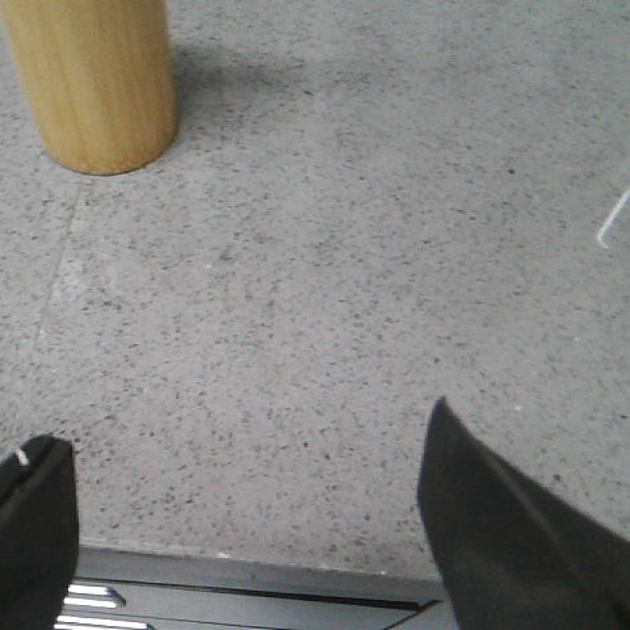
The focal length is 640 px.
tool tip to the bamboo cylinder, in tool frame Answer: Left 2.7 inches, up 2.8 inches, forward 8.6 inches
